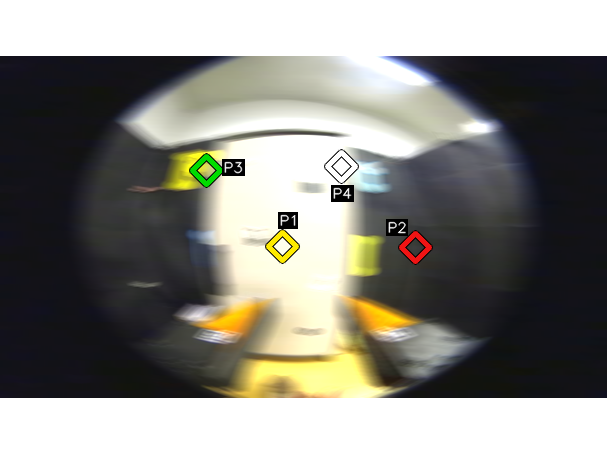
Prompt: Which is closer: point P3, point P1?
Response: Point P1, by the look of it.

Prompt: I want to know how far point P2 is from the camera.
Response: Estimated at 0.770 meters.

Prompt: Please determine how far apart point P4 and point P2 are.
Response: Around 0.758 meters, point to point.

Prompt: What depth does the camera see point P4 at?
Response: Maybe 0.358 meters.

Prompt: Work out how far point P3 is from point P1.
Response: It's about 0.791 meters.

